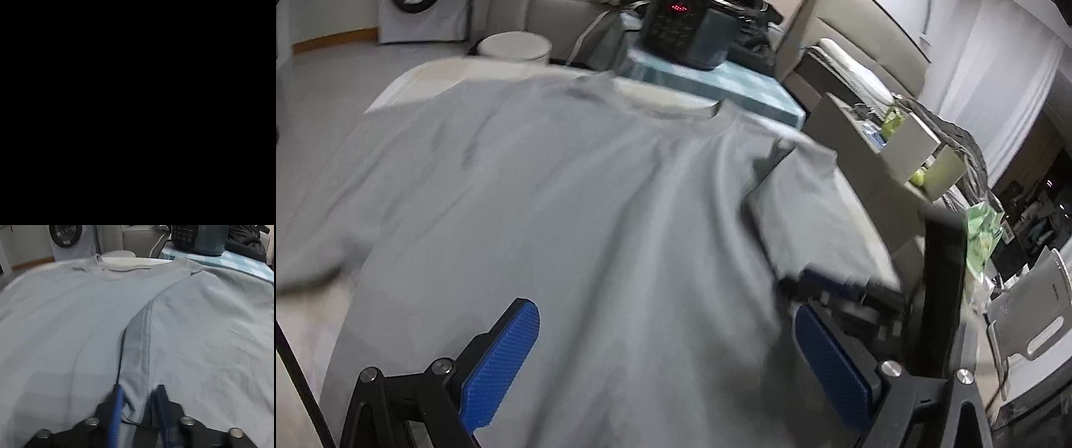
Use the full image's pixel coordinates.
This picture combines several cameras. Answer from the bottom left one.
The real-world distance between the checked cloth at (232, 264) and the washing machine at (69, 231) is approximately 1672 mm.
The real-world distance between the stitched hem at (144, 337) and point (104, 342) is approximately 54 mm.
The real-world distance between point (71, 341) and point (12, 401) is approximately 100 mm.
The real-world distance between point (146, 394) and point (217, 247) is approximately 822 mm.
The real-world distance between point (134, 241) and point (237, 246) is approximately 938 mm.
Of the pair point (146, 394) and the checked cloth at (232, 264), the one farther out is the checked cloth at (232, 264).
Between the washing machine at (69, 231) and the stitched hem at (144, 337), the greater distance from the camera belongs to the washing machine.
From the camera's viewpoint, the closer of point (71, 341) and point (217, 247) is point (71, 341).
